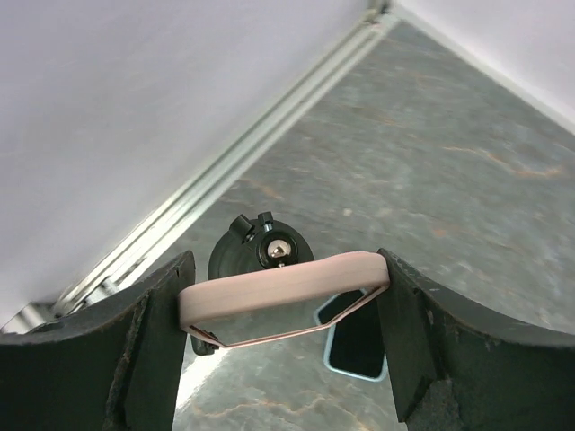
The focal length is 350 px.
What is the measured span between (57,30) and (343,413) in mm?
473

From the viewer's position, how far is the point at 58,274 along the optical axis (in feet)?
1.519

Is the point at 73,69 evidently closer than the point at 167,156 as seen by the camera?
Yes

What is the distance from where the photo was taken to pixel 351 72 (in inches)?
22.04

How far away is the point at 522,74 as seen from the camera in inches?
21.47

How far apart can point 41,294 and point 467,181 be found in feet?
1.992

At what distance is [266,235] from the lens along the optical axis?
0.682ft

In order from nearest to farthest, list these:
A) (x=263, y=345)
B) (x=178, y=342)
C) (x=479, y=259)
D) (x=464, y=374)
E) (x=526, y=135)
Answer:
(x=464, y=374), (x=178, y=342), (x=263, y=345), (x=479, y=259), (x=526, y=135)

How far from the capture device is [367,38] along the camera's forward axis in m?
0.589

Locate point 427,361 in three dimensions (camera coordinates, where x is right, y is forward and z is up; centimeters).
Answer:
(3.5, 9.0, -3.7)

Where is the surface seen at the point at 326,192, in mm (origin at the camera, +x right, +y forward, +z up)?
(48, 502, 34)

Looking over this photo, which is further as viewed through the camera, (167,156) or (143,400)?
(167,156)

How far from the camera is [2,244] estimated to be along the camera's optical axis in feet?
1.165

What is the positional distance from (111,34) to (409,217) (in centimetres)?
40.3

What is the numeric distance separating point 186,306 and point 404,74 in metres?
0.555

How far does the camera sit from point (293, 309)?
12.5 centimetres

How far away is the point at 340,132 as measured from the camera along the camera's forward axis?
1.736 feet
